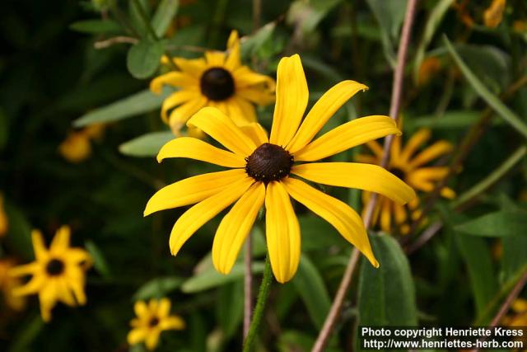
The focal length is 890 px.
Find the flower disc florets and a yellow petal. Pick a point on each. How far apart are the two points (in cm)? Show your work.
Flower disc florets: at (268, 163), depth: about 27.7 cm
Yellow petal: at (357, 179), depth: about 26.1 cm
Offset across the image: about 2.6 cm
Depth offset = 27.7 - 26.1 = 1.6 cm
Distance = sqrt(offset across the image^2 + depth offset^2) = sqrt(2.6^2 + 1.6^2) = 3.1 cm
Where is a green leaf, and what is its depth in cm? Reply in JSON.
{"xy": [123, 108], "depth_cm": 39.3}
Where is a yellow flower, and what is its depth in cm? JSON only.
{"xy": [276, 171], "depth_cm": 27.7}
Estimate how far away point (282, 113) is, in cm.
29.3
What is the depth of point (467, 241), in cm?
39.1
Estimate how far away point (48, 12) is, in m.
0.534
